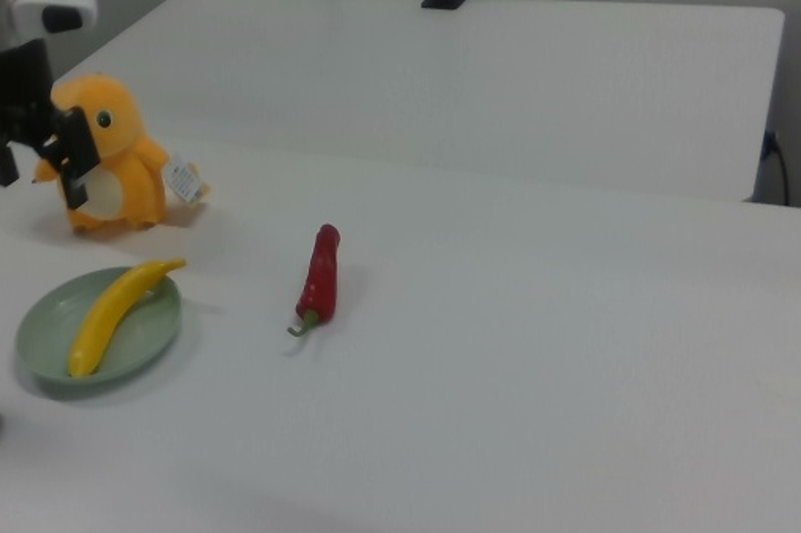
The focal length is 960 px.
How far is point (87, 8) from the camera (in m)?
0.82
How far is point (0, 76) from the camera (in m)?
0.83
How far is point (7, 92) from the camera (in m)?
0.83
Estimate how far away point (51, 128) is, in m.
0.88
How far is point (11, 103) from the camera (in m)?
0.84
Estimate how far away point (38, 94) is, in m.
0.85
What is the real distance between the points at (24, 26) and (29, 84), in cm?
5.7
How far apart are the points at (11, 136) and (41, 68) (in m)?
0.09
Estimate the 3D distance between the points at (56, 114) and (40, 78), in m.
0.03
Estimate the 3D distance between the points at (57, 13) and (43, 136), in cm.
12.3
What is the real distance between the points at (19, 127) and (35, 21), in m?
0.11
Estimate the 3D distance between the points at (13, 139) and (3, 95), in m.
0.07
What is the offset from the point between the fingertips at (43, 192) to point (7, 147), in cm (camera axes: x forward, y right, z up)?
0.5, -3.7, 4.4
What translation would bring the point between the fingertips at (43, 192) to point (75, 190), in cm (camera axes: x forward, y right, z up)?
-4.3, 4.1, 0.1
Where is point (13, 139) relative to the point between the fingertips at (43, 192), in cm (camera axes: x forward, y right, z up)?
-4.0, -1.7, 4.8
